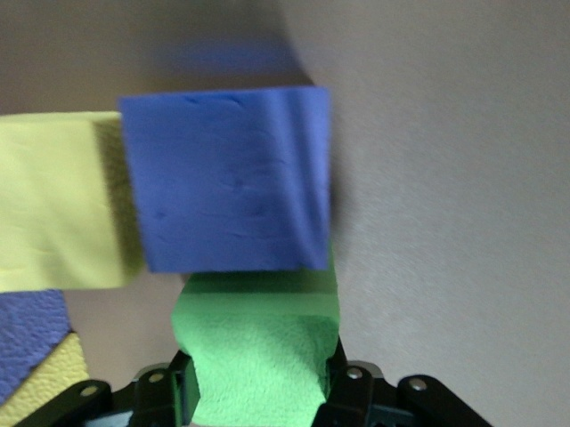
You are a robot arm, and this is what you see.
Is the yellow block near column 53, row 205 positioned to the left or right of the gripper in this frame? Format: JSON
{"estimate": "left"}
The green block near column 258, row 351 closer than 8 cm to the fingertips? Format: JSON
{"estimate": true}
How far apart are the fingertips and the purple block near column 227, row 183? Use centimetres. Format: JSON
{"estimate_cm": 9.0}
